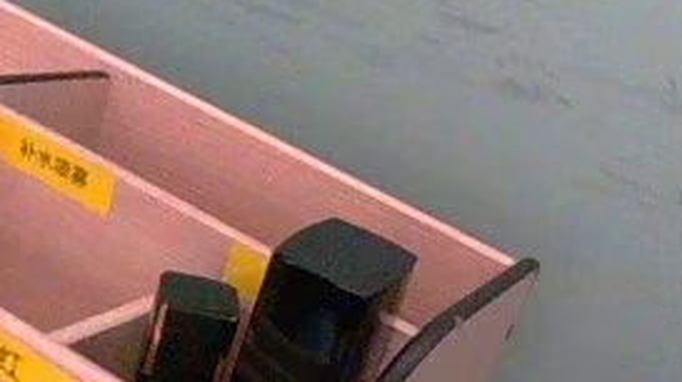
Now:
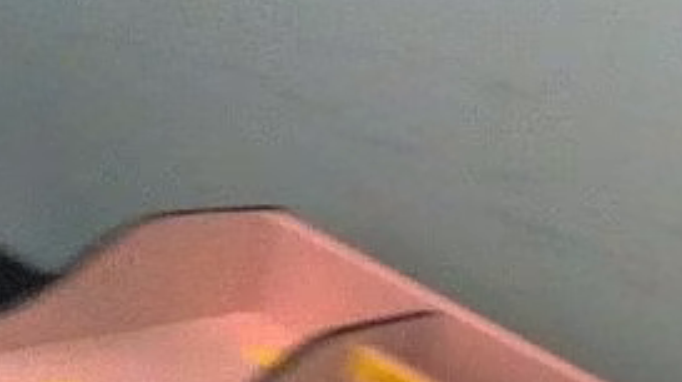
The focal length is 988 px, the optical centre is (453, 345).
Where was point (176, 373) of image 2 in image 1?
out of view
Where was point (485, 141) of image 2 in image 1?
out of view
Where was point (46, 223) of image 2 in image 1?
out of view
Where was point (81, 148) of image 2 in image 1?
out of view
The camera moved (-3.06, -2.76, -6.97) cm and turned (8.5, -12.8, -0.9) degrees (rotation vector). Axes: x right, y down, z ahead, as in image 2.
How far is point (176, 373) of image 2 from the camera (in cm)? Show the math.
Match in image 1: out of view, so can't triangulate
Depth by eye ≈ 42.1 cm
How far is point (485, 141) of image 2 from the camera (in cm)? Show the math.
Match in image 1: out of view, so can't triangulate
Depth by eye ≈ 50.2 cm
